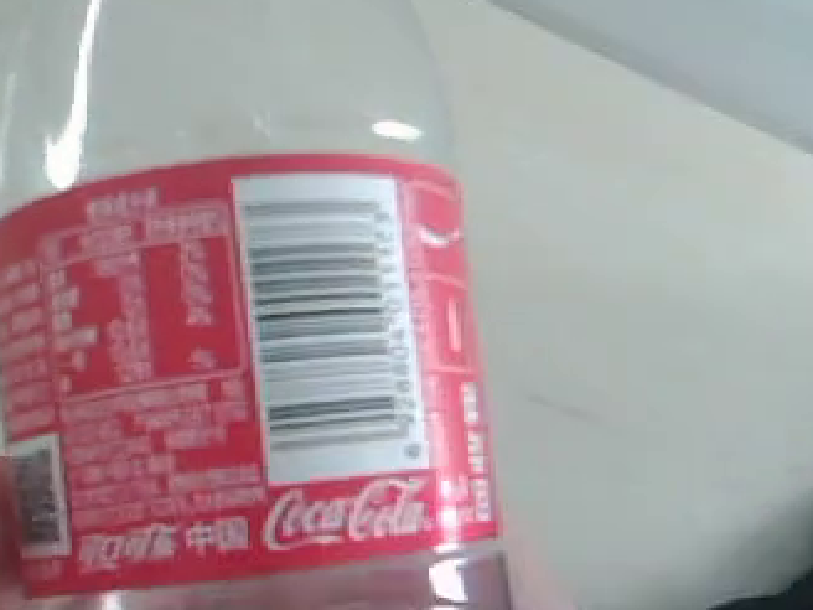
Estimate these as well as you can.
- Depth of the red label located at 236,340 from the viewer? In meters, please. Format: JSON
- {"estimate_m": 0.121}
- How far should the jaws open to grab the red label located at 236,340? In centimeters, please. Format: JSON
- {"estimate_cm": 5.2}
